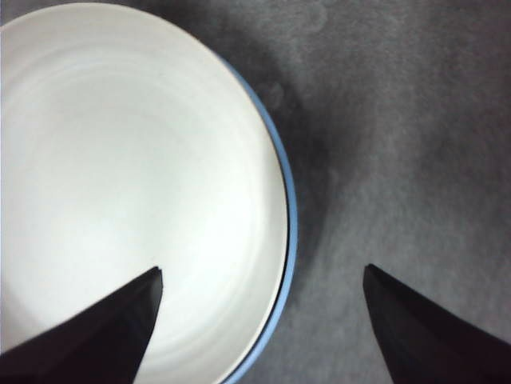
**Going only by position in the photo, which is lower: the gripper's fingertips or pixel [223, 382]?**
pixel [223, 382]

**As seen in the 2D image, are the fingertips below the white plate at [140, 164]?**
yes

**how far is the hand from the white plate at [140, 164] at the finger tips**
114 mm

